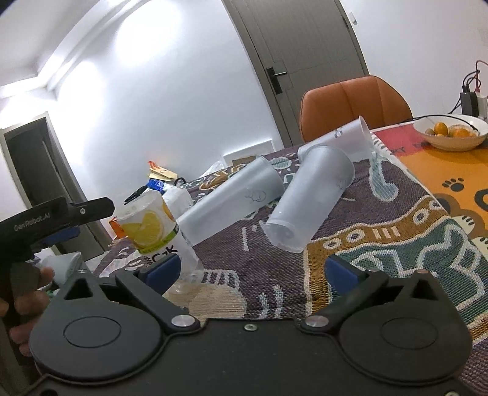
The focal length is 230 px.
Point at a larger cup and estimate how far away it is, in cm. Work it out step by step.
Pixel: (326, 172)
Edge pixels: (288, 186), (330, 211)
Apparent size = √((330 - 288)² + (211 - 186)²) = 49 px
Actual size ≈ 6.4 cm
Depth = focal length · actual size / apparent size = 230 · 6.4 / 49 = 30.0 cm
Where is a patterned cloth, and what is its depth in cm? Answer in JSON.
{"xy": [385, 223], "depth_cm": 24.0}
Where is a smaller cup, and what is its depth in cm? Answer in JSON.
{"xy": [353, 138], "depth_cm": 36.9}
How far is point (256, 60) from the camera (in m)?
1.55
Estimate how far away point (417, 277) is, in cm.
7.0
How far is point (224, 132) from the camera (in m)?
1.89
